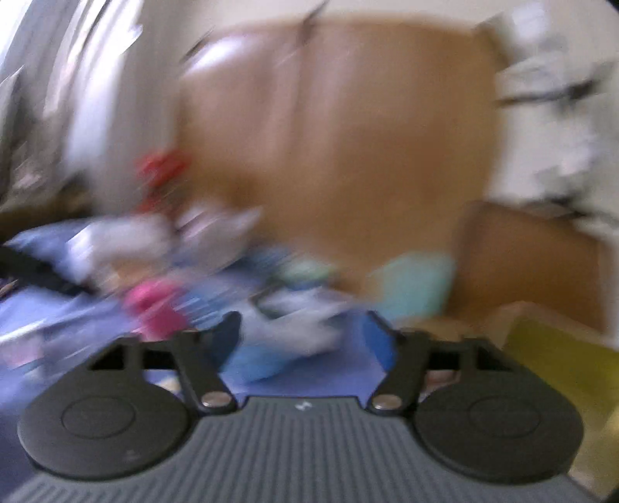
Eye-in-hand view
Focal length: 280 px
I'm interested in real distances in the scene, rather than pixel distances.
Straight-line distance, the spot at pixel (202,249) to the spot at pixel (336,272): 23.2 cm.
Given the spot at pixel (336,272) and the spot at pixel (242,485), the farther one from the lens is the spot at pixel (336,272).
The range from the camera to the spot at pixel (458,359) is 7.5 cm.
